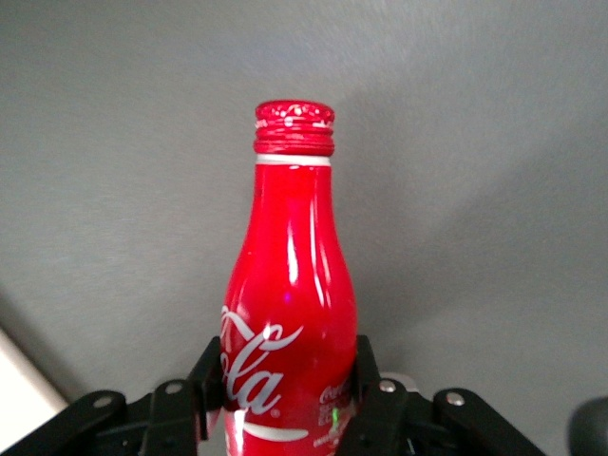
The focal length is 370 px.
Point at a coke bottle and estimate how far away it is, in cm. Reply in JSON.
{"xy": [288, 311], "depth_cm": 11.1}
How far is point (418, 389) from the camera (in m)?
0.196
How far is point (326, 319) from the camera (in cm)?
11.4
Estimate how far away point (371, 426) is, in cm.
8.2
